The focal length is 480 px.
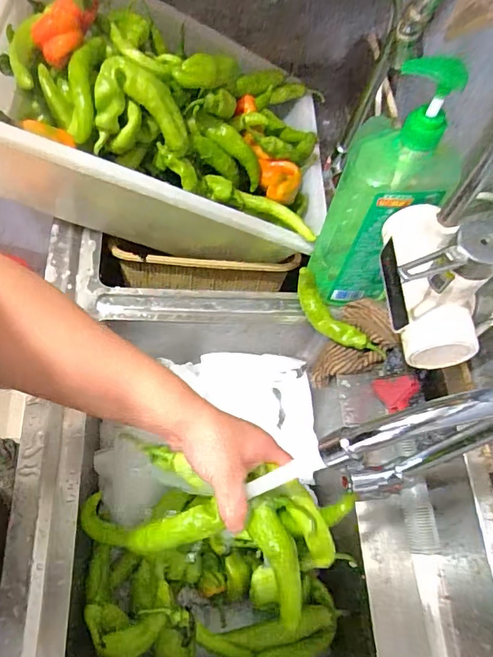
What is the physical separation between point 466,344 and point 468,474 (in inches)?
7.02

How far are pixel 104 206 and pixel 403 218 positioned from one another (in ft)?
1.154

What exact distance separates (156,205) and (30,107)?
21.3cm

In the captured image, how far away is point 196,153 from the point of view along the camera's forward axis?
25.35 inches

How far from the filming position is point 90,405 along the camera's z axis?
0.361 meters

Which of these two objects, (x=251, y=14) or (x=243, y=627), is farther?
(x=251, y=14)

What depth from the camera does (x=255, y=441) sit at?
39.2cm

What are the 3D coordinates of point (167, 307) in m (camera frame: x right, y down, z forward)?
(-0.106, -0.026, 0.618)

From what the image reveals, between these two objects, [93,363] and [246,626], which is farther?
[246,626]

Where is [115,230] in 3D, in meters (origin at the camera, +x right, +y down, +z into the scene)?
(-0.185, -0.133, 0.656)

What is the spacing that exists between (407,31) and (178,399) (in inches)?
13.87

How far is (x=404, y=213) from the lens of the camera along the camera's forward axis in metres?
0.486

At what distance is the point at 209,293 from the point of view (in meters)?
0.643

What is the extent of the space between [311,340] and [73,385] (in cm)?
40.2

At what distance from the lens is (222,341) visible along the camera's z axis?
68.3 centimetres

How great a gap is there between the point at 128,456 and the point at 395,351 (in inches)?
14.47

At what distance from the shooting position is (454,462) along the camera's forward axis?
544 millimetres

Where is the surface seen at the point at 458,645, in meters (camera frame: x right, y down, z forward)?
(0.210, 0.321, 0.481)

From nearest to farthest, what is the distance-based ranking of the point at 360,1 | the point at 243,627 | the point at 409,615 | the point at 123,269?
1. the point at 409,615
2. the point at 243,627
3. the point at 123,269
4. the point at 360,1

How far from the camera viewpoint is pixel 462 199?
0.425m

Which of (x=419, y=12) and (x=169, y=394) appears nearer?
(x=169, y=394)

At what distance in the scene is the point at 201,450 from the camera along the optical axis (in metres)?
0.369

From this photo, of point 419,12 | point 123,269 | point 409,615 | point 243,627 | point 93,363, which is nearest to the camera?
point 93,363
